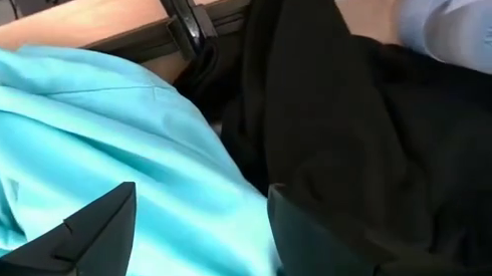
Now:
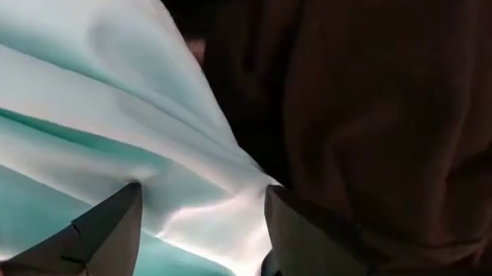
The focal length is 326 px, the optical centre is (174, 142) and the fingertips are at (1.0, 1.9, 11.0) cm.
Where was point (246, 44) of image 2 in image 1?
[240, 122]
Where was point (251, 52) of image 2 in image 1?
[243, 124]
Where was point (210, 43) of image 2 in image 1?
[223, 125]
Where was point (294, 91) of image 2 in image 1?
[269, 145]
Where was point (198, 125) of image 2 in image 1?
[217, 163]
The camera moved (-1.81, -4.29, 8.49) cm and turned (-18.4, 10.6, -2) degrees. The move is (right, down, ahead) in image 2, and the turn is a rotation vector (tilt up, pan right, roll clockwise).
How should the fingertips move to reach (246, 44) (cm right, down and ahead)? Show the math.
In image 1: (240, 122)
Lens distortion: small
Without the rotation = (240, 122) rotated by (18.4, -10.6, 2) degrees = (183, 14)
Disparity in x = 183 − 246 = -63 px
Pixels from centre = 183 − 174 = 9 px
Depth = (focal length × move right − pixels from centre × move ahead) / disparity = (326 × (-1.81) − 9 × 8.49) / (-63) = (-590.06 − 76.41) / (-63) = -666.47 / (-63) = 10.6 cm
Right of the camera = (x − centre x) × depth / focal length = (246 − 174) × 10.6 / 326 = 2.3 cm
Down from the camera = (y − centre y) × depth / focal length = (44 − 142) × 10.6 / 326 = -3.2 cm
From the fingertips = (right, down, depth) − fingertips = (2.3, -3.2, 10.6) − (1.0, 1.9, 11.0) = (1.3, -5.1, -0.4) cm
Would closing now pinch that exact spot? no
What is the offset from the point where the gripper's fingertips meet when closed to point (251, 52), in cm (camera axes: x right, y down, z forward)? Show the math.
In image 1: (243, 124)
Lens distortion: small
Without the rotation = (243, 124) rotated by (18.4, -10.6, 2) degrees = (186, 16)
Disparity in x = 186 − 251 = -65 px
Pixels from centre = 186 − 174 = 12 px
Depth = (focal length × move right − pixels from centre × move ahead) / disparity = (326 × (-1.81) − 12 × 8.49) / (-65) = (-590.06 − 101.88) / (-65) = -691.94 / (-65) = 10.6 cm
Right of the camera = (x − centre x) × depth / focal length = (251 − 174) × 10.6 / 326 = 2.5 cm
Down from the camera = (y − centre y) × depth / focal length = (52 − 142) × 10.6 / 326 = -2.9 cm
From the fingertips = (right, down, depth) − fingertips = (2.5, -2.9, 10.6) − (1.0, 1.9, 11.0) = (1.5, -4.8, -0.4) cm
Would closing now pinch that exact spot? no
